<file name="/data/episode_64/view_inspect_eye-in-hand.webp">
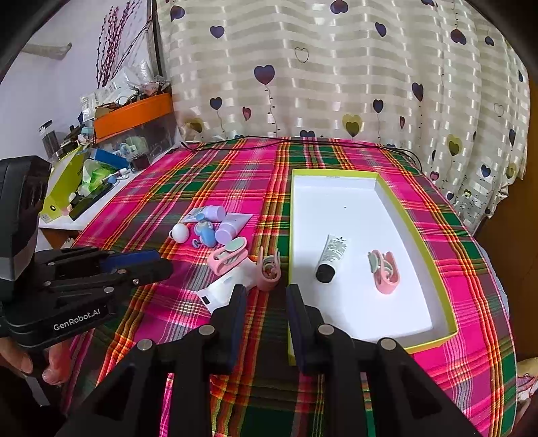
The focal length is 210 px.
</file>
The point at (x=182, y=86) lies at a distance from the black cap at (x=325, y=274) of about 0.66 m.
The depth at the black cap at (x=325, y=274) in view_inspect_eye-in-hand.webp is 0.19 m.
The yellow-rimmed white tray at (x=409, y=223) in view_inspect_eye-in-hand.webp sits 0.21 m from the camera.
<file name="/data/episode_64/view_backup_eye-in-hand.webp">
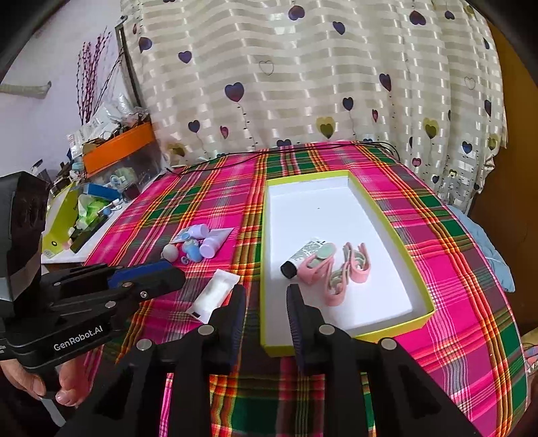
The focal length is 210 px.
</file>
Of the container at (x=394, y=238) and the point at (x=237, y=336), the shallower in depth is the point at (x=237, y=336).
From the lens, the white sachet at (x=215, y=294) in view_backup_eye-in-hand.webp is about 0.22 m away.
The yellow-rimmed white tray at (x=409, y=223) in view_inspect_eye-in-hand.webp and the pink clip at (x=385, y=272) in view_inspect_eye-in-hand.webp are 0.09 m apart.
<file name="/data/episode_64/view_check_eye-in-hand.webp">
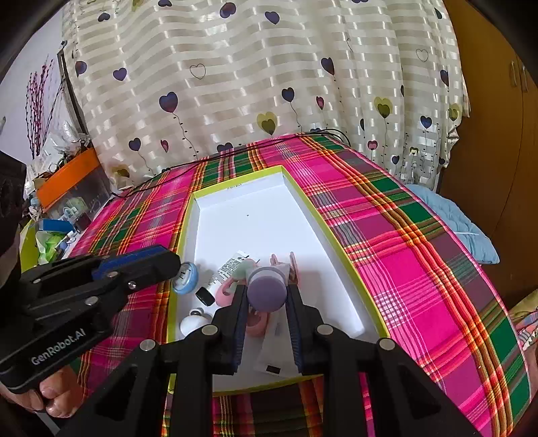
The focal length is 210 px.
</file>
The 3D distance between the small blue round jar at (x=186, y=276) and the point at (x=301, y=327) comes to 0.11 m.
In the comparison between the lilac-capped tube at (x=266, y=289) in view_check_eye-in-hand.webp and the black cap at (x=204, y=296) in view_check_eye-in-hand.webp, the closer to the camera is the lilac-capped tube.
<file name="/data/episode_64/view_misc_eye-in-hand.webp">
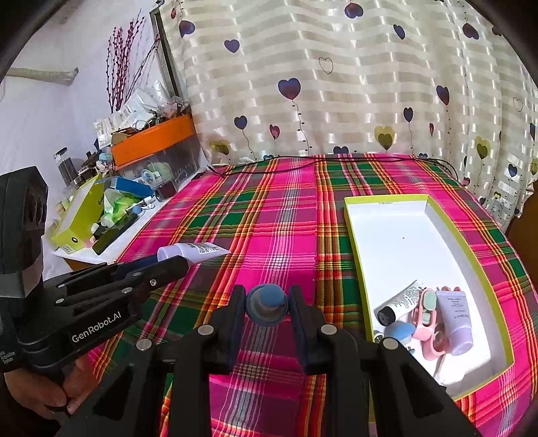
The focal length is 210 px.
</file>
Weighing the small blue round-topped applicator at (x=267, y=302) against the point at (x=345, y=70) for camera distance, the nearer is the small blue round-topped applicator at (x=267, y=302).
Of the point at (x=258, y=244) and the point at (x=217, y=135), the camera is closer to the point at (x=258, y=244).
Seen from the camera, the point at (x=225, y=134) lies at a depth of 0.58 m.
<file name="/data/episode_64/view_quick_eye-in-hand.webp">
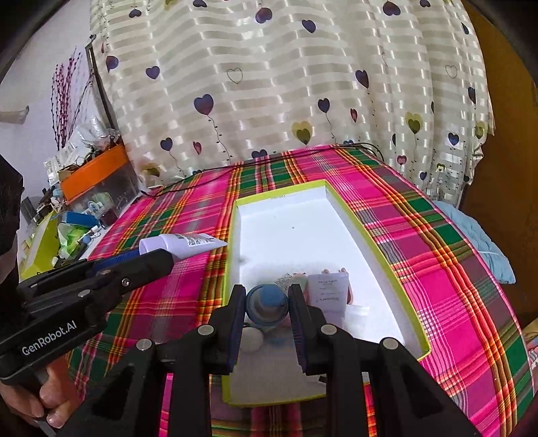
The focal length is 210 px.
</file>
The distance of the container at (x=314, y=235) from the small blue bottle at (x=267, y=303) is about 0.18 m.
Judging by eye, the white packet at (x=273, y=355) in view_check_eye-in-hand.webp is 0.14 m from the camera.
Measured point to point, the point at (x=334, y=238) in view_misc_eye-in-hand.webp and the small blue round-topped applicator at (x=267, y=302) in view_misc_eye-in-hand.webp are 0.20 m apart.
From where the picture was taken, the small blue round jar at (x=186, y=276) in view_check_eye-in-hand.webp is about 0.15 m away.
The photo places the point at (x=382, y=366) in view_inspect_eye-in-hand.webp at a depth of 0.05 m.
